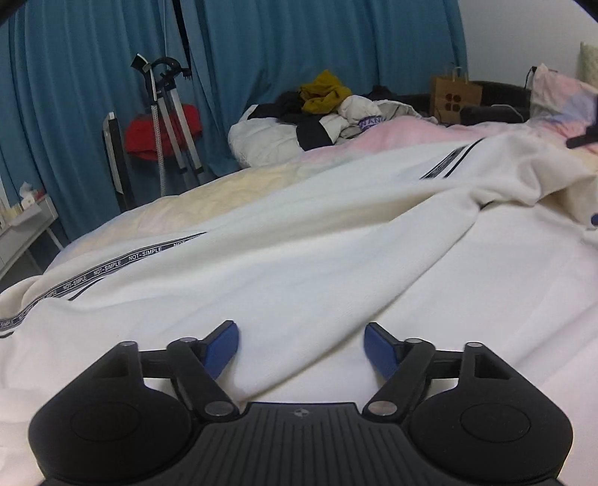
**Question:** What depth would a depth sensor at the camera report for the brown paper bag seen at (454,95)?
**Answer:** approx. 1.24 metres

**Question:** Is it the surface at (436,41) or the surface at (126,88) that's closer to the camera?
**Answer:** the surface at (126,88)

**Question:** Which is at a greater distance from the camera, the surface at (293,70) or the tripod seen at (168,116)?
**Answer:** the surface at (293,70)

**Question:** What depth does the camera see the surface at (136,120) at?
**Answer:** approx. 1.12 metres

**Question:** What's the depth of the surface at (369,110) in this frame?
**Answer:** approx. 0.96 metres

